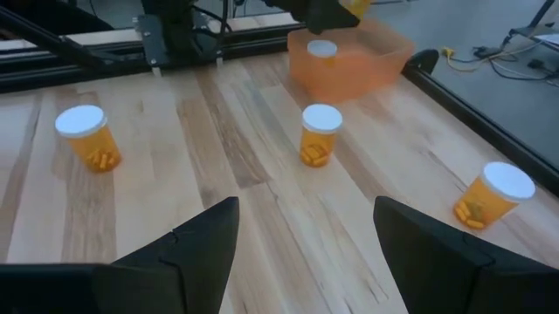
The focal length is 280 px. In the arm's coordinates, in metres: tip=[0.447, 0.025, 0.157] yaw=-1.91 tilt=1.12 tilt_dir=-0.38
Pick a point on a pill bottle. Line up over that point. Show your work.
Pill bottle: at (80, 123)
Spot straight below the gripper: below the picture
Error right in the picture ≈ -0.209 m
Error up in the picture ≈ 0.163 m
Picture right, in the arm's axes = (cos(yaw), sin(yaw)) = (cos(-1.91), sin(-1.91)) = (-0.333, -0.943)
Picture up, in the arm's axes = (-sin(yaw), cos(yaw)) = (0.943, -0.333)
Move = error right × picture right + error up × picture up = -0.209 × (-0.333, -0.943) + 0.163 × (0.943, -0.333) = (0.223, 0.143) m
Goal = tip + move = (0.447, 0.025) + (0.223, 0.143) = (0.670, 0.168) m
Distance to move = √(0.223² + 0.143²) = 0.265 m
Lined up before the move (within 0.02 m)? 0.265 ≥ 0.02, so no
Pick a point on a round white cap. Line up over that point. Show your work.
Round white cap: at (509, 182)
Spot straight below the gripper: below the picture
Error right in the picture ≈ 0.217 m
Error up in the picture ≈ 0.105 m
Picture right, in the arm's axes = (cos(yaw), sin(yaw)) = (cos(-1.91), sin(-1.91)) = (-0.333, -0.943)
Picture up, in the arm's axes = (-sin(yaw), cos(yaw)) = (0.943, -0.333)
Move = error right × picture right + error up × picture up = 0.217 × (-0.333, -0.943) + 0.105 × (0.943, -0.333) = (0.027, -0.240) m
Goal = tip + move = (0.447, 0.025) + (0.027, -0.240) = (0.474, -0.215) m
Distance to move = √(0.027² + (-0.240)²) = 0.242 m
Lined up before the move (within 0.02 m)? 0.242 ≥ 0.02, so no
